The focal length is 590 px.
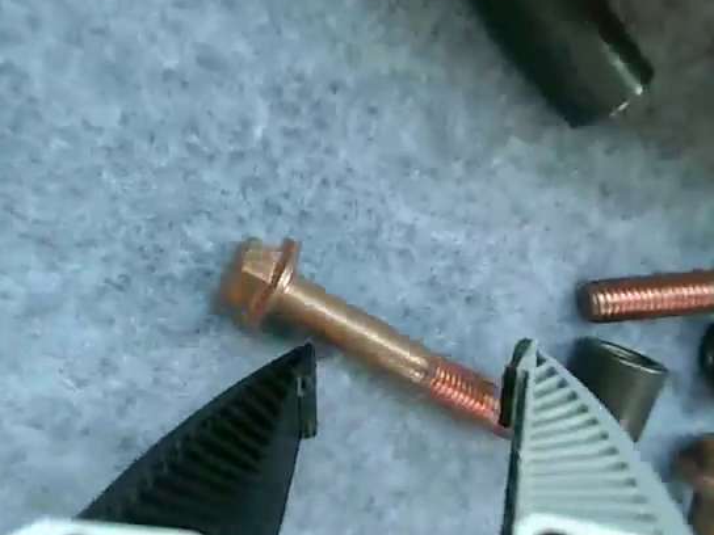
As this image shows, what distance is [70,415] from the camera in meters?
0.123

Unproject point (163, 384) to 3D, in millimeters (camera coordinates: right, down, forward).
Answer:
(-41, 25, 125)

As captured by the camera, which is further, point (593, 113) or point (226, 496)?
point (593, 113)

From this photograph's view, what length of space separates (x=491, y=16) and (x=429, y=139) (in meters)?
0.025

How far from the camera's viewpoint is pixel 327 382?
12.9 cm

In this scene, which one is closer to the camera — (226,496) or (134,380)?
(226,496)

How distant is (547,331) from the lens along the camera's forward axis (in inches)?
5.27

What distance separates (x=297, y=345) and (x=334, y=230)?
0.086 feet

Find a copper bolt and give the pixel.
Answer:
(347, 332)

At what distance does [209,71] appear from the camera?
113 millimetres

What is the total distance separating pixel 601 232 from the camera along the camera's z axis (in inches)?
5.14

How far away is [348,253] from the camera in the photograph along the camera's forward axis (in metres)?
0.124

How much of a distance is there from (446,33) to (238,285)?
6.5 cm

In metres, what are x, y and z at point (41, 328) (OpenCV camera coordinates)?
(-0.064, 0.012, 0.119)

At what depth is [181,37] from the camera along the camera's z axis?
111 millimetres

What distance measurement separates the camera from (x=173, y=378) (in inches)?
4.91

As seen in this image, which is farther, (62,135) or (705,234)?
(705,234)
